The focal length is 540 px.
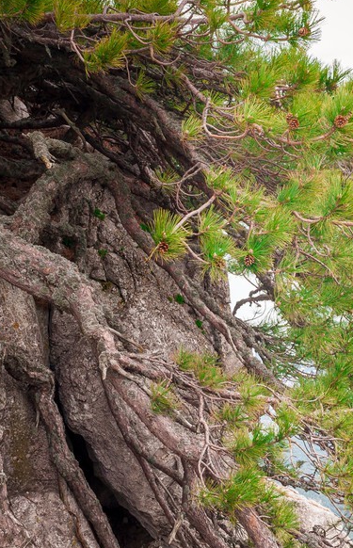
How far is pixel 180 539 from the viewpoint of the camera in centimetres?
453

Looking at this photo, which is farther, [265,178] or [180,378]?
[265,178]

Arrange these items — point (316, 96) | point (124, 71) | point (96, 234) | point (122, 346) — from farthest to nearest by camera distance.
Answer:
point (96, 234)
point (124, 71)
point (122, 346)
point (316, 96)

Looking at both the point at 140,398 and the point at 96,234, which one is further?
the point at 96,234

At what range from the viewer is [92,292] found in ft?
13.3

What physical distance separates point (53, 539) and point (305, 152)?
3.61 meters

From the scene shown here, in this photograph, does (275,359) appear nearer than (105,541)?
No

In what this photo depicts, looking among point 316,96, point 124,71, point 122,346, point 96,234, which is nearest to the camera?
point 316,96

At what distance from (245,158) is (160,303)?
7.02 feet

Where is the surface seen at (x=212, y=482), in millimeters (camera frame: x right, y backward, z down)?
(224, -3278, 1307)

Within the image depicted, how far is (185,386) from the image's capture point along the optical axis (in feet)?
11.5

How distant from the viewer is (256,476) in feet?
9.08

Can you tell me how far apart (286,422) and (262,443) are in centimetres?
17

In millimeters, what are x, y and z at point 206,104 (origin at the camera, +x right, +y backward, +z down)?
(193, -3484, -1052)

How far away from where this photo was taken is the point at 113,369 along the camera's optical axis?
3.55 meters

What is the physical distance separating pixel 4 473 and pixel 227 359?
8.56ft

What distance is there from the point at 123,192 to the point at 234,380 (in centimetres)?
243

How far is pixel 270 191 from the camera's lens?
14.2 ft

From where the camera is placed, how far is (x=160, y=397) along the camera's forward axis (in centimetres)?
323

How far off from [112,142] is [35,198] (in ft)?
5.79

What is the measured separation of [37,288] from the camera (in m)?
3.98

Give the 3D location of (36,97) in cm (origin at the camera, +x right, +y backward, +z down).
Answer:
(-149, -601, -187)

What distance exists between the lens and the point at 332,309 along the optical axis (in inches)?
155
